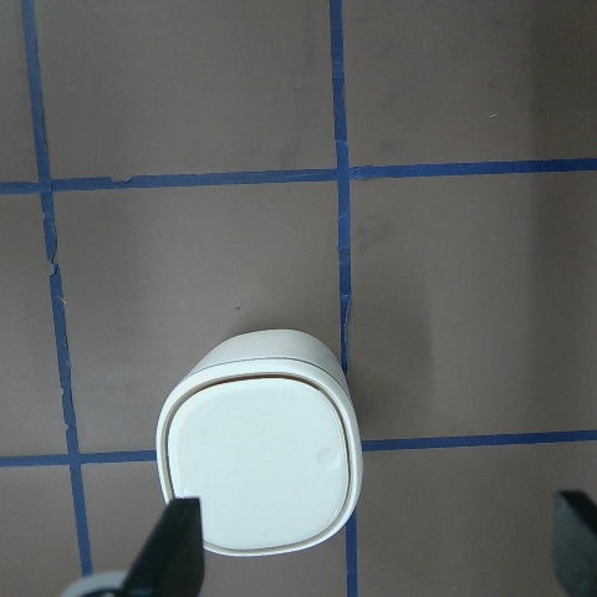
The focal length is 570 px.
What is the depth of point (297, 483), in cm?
36.4
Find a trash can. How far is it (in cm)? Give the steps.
Location: (261, 459)
Edge pixels: (157, 462), (358, 427)
Apparent size = sqrt((358 - 157)**2 + (462 - 427)**2) = 204 px
True size ~ 12.8 cm
Distance = focal length * true size / apparent size = 570 * 12.8 / 204 = 35.8 cm
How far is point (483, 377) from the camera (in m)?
0.500
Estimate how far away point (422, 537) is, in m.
0.523
